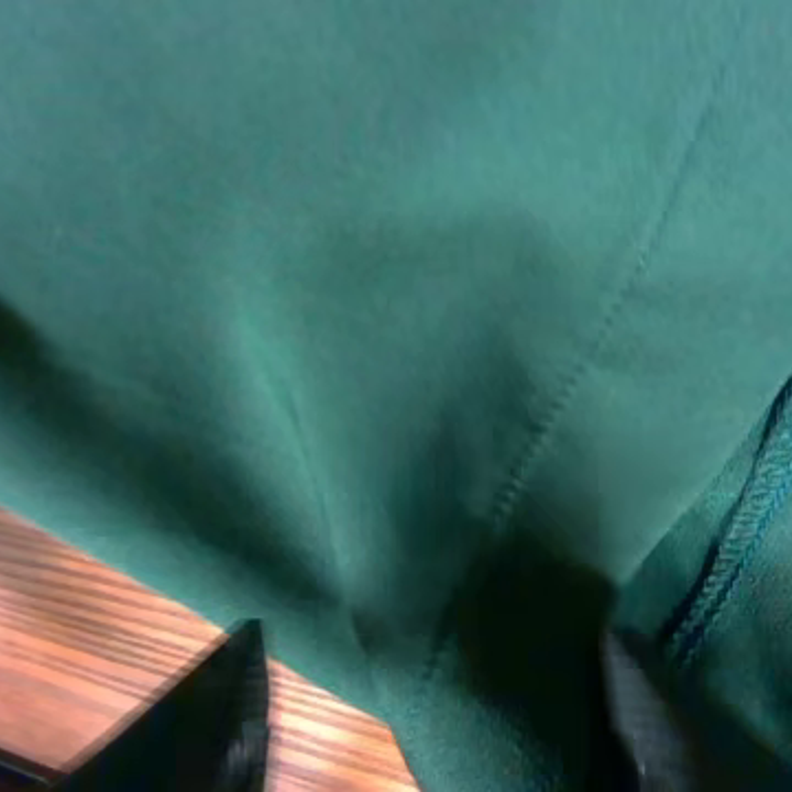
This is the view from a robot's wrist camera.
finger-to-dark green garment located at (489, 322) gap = 2 inches.
